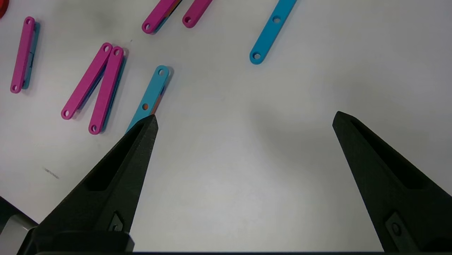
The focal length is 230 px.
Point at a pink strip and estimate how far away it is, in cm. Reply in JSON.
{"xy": [29, 22], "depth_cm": 38.6}
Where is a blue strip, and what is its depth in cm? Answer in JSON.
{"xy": [281, 11], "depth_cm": 27.7}
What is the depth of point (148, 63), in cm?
32.4
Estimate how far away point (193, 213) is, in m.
0.279
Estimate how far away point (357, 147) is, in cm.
9.9
